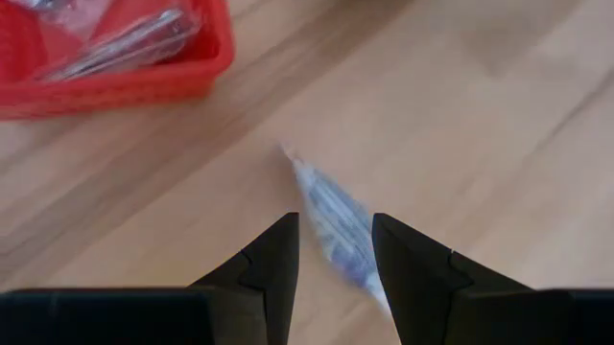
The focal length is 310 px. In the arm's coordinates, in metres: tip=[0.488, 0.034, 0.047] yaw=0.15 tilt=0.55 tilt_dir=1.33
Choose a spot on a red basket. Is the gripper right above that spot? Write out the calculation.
Red basket: at (26, 56)
Where the gripper would land: (312, 228)
Offset right in the image ≈ -0.123 m
Offset up in the image ≈ 0.071 m
Image right, in the arm's axes = (cos(yaw), sin(yaw)) = (cos(0.15), sin(0.15)) = (0.989, 0.149)
Image up, in the arm's axes = (-sin(yaw), cos(yaw)) = (-0.149, 0.989)
Move = offset right × image right + offset up × image up = -0.123 × (0.989, 0.149) + 0.071 × (-0.149, 0.989) = (-0.132, 0.052) m
Goal = tip + move = (0.488, 0.034) + (-0.132, 0.052) = (0.356, 0.086) m
Length of the move = √((-0.132)² + 0.052²) = 0.142 m
Lined up (within 0.02 m)? 0.142 ≥ 0.02, so no
